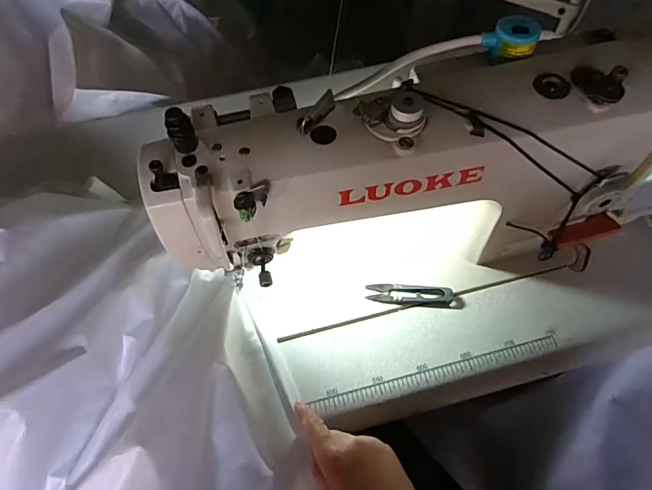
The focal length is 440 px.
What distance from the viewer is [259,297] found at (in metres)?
0.531

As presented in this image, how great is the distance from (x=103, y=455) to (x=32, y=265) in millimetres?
199

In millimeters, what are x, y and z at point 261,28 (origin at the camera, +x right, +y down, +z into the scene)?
(-248, -826, 1683)

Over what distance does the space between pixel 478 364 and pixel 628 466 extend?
0.349m

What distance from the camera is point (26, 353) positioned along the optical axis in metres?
0.392

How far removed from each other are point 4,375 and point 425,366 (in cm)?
40.1

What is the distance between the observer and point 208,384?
0.426 m

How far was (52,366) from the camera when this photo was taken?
0.390 m

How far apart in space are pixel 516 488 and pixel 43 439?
0.648 meters

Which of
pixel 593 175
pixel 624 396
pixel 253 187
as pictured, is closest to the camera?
pixel 253 187

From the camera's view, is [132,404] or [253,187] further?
[132,404]

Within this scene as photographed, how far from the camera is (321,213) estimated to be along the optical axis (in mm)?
375

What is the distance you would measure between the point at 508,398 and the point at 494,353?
0.279 meters

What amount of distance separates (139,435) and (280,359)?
0.153m

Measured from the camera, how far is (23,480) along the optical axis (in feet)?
1.326

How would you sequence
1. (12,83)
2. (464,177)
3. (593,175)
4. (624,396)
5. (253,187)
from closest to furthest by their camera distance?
(253,187)
(464,177)
(593,175)
(624,396)
(12,83)

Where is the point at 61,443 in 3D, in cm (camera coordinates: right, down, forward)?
(-25.1, 18.8, 41.6)

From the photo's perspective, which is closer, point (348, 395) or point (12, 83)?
point (348, 395)

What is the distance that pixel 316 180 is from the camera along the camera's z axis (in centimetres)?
34.6

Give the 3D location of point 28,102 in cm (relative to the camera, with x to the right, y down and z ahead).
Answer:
(-56.8, -27.2, 83.8)

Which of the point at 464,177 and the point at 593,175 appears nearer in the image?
the point at 464,177

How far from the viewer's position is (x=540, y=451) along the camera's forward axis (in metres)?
0.677

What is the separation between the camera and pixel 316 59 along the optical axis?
171.6cm
